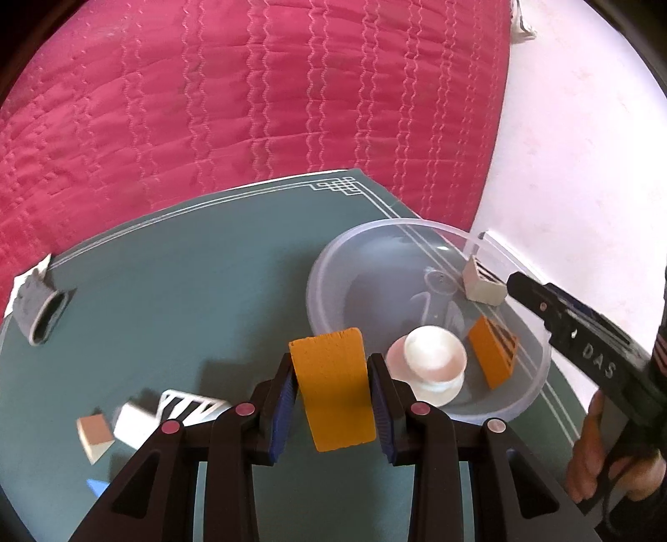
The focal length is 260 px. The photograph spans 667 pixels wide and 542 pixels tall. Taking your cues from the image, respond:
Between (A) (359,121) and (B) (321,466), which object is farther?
(A) (359,121)

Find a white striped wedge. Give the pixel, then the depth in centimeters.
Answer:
(481, 284), 22.0 centimeters

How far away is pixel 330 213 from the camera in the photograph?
1.103 ft

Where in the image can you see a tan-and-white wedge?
(94,431)

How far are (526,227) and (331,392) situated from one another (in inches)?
32.28

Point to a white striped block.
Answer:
(187, 407)

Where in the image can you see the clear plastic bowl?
(329,267)

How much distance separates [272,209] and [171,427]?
322mm

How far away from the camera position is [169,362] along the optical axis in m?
0.175

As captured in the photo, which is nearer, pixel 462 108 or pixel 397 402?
pixel 397 402

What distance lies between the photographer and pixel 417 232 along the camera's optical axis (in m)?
0.274

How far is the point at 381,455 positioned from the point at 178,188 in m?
0.456

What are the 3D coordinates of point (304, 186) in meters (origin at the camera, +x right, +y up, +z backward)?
(-0.050, 0.173, -0.391)

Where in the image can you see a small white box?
(131, 425)

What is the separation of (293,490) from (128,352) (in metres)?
0.184

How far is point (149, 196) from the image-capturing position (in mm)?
326

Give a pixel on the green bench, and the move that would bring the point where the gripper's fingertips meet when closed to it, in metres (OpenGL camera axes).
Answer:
(187, 292), offset (-0.148, 0.036, -0.098)

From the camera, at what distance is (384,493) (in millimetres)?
124

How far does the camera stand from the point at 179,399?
0.384ft

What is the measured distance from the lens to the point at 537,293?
0.121 meters

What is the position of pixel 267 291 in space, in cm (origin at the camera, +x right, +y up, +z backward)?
(-6.4, 0.2, -23.5)

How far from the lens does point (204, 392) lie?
0.535 ft
